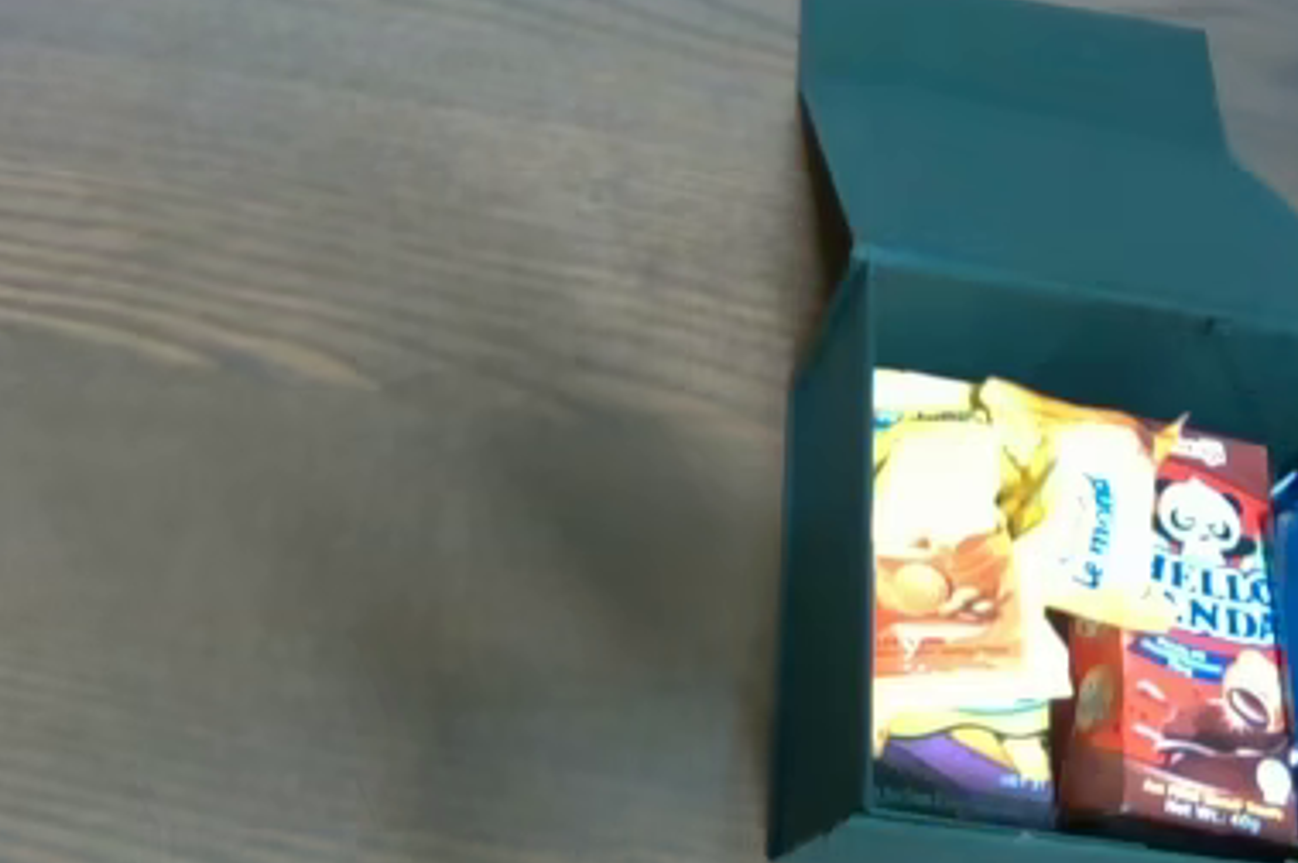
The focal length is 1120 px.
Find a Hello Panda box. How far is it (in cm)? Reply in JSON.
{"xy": [1179, 720], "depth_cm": 33.4}
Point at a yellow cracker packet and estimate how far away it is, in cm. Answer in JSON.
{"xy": [1080, 450], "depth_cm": 34.2}
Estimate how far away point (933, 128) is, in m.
0.460
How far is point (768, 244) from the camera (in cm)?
45.2
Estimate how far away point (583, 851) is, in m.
0.348
